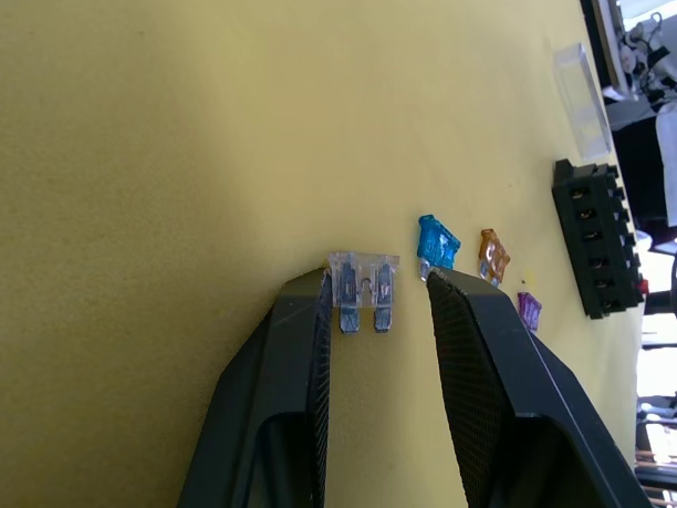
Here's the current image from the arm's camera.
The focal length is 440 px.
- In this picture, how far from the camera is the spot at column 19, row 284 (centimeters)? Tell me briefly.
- In camera coordinates, the spot at column 19, row 284 has a depth of 5.8 centimeters.
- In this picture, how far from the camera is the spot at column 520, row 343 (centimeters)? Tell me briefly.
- In camera coordinates, the spot at column 520, row 343 has a depth of 6.6 centimeters.
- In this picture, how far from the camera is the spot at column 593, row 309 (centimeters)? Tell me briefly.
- In camera coordinates, the spot at column 593, row 309 has a depth of 28.6 centimeters.
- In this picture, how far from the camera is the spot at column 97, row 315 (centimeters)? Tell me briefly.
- In camera coordinates, the spot at column 97, row 315 has a depth of 6.4 centimeters.
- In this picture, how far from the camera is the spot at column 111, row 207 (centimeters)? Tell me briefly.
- In camera coordinates, the spot at column 111, row 207 has a depth of 6.7 centimeters.
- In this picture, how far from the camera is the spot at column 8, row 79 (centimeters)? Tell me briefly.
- In camera coordinates, the spot at column 8, row 79 has a depth of 6.0 centimeters.
